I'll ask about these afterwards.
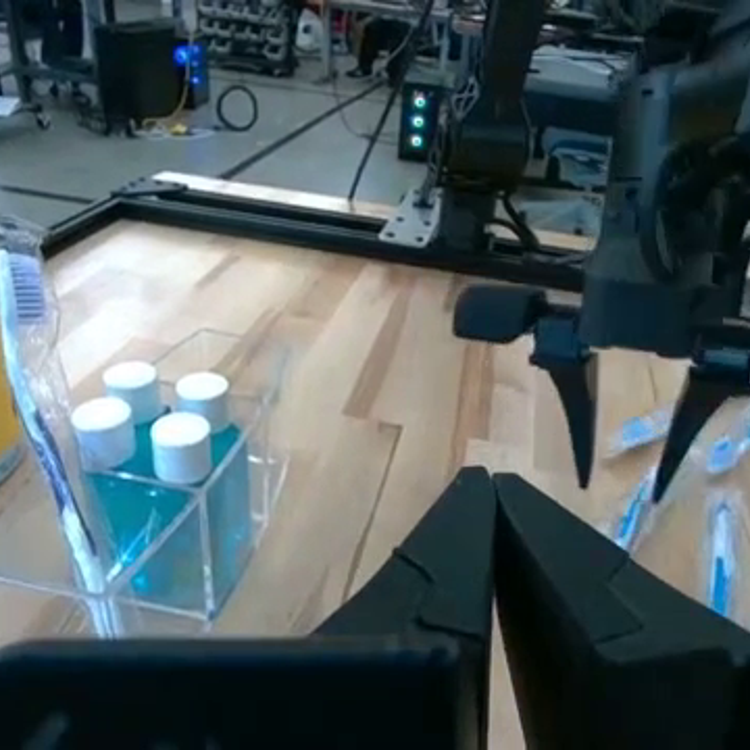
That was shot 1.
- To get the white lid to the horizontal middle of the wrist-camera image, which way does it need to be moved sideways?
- right
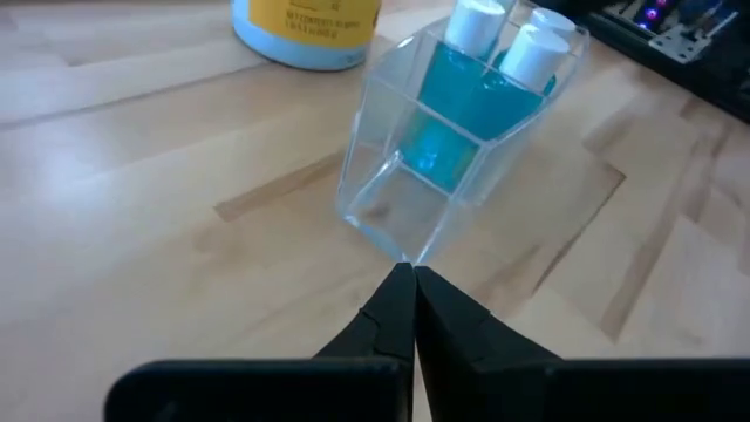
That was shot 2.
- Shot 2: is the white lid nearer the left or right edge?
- right
